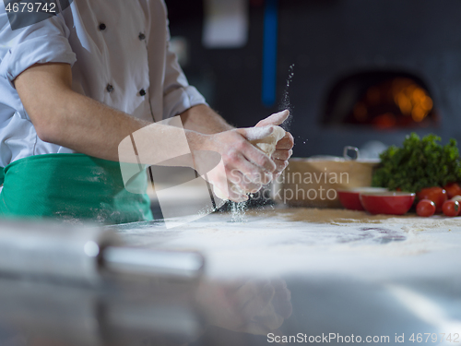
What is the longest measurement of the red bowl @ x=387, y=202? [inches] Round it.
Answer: about 5 inches
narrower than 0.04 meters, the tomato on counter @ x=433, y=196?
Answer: nope
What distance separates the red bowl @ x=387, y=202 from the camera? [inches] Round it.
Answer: about 57 inches
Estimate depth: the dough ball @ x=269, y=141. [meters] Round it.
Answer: about 1.23 meters
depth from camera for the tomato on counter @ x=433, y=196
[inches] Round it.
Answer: about 61 inches
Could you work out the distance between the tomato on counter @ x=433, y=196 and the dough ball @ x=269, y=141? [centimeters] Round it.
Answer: about 56 centimeters
